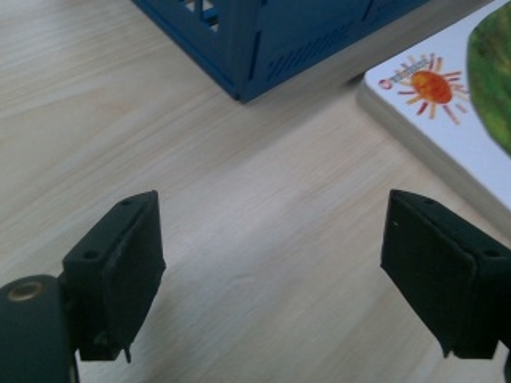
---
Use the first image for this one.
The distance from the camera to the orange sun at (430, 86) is 18 centimetres.
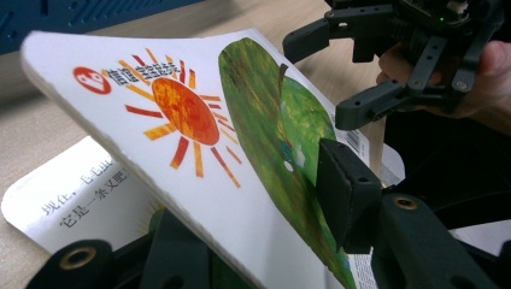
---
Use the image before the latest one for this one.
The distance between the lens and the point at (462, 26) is 21 centimetres.
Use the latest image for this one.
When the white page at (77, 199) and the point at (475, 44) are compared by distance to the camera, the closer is the white page at (77, 199).
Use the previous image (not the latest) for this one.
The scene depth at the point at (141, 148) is 15 centimetres.
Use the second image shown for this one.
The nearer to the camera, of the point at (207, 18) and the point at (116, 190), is the point at (116, 190).
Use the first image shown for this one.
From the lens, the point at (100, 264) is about 6 centimetres away.
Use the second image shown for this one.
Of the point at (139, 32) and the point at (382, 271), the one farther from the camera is the point at (139, 32).
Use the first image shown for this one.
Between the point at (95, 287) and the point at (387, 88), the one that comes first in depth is the point at (95, 287).
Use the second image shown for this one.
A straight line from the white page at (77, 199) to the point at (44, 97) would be 5 centimetres long.
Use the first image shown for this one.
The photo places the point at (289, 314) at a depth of 13 centimetres.
